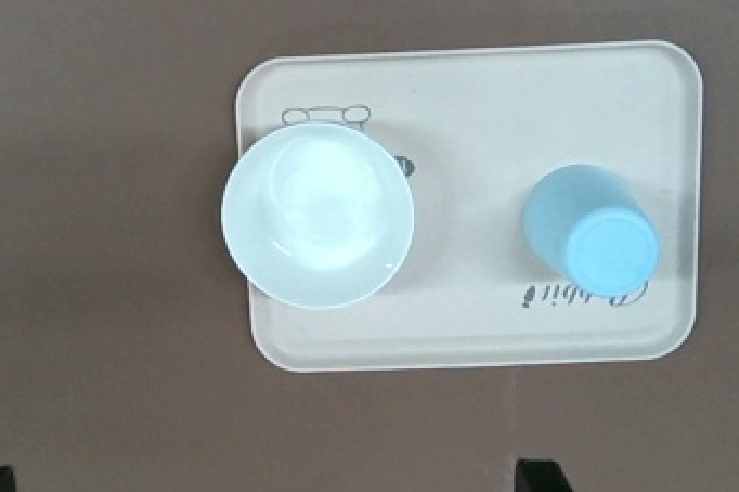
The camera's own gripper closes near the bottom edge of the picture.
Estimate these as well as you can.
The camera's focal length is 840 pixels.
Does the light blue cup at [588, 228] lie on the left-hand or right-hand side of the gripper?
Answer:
In the photo, the light blue cup at [588, 228] is found to the right of the gripper.
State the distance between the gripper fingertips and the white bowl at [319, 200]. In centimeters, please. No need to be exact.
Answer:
Right now, the white bowl at [319, 200] is 39cm from the gripper tips.
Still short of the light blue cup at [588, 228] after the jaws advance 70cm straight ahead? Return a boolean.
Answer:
False
